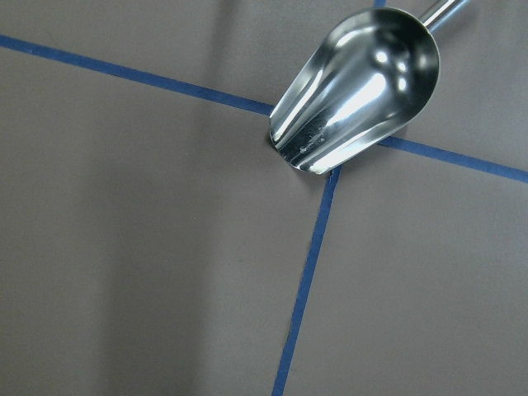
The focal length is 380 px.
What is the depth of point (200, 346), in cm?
35.3
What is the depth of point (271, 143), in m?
0.349
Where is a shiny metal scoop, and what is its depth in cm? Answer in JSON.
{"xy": [369, 78], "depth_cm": 32.1}
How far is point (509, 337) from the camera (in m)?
0.361
